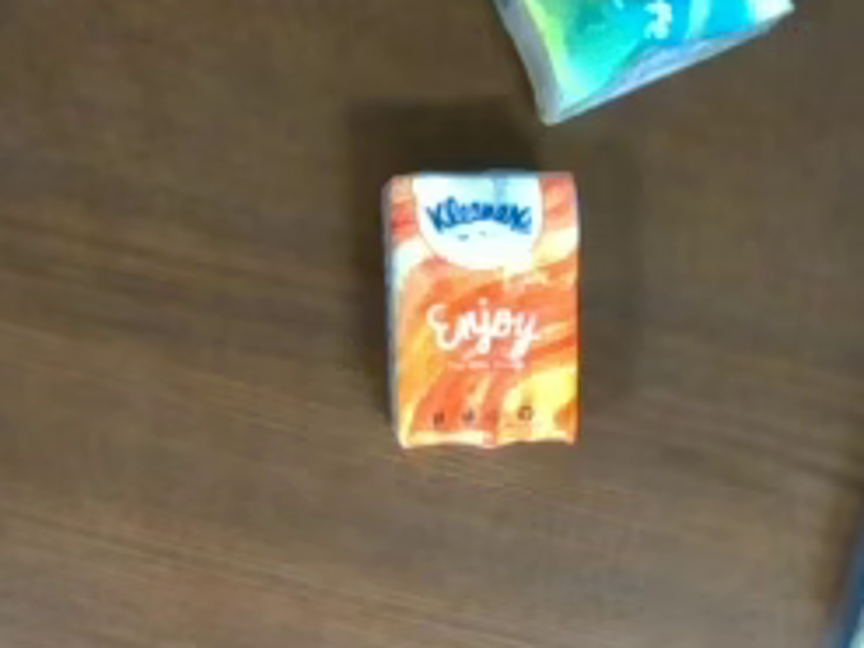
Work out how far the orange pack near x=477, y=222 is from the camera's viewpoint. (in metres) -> roughly 0.308 m
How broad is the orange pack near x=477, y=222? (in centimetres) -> roughly 5.1 cm
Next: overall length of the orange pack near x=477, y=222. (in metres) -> roughly 0.073 m
